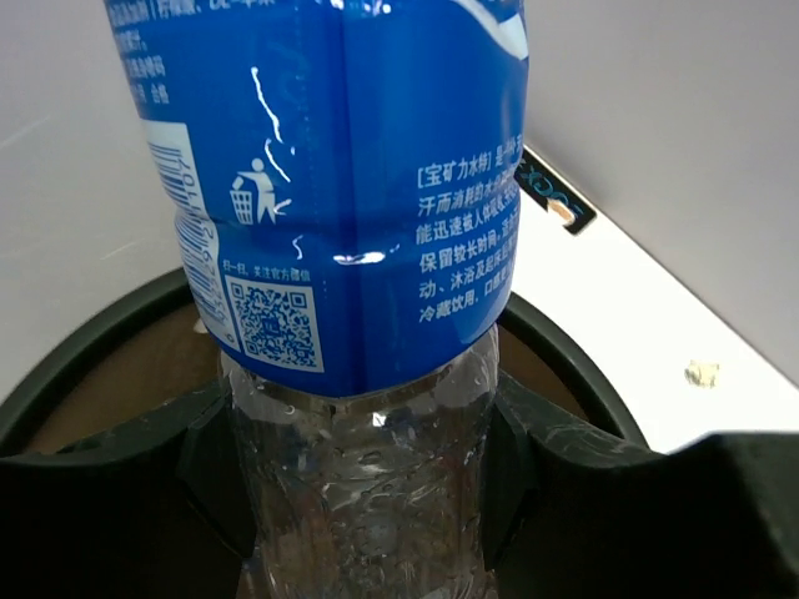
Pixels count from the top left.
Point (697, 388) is 0 cm above the tabletop.
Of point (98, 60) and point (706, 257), point (98, 60) is higher.
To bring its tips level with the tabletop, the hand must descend 24 cm.
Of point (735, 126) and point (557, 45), point (557, 45) is lower.
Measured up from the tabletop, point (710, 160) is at 11 cm.
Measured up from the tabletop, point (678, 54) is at 15 cm.
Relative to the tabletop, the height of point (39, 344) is 12 cm.
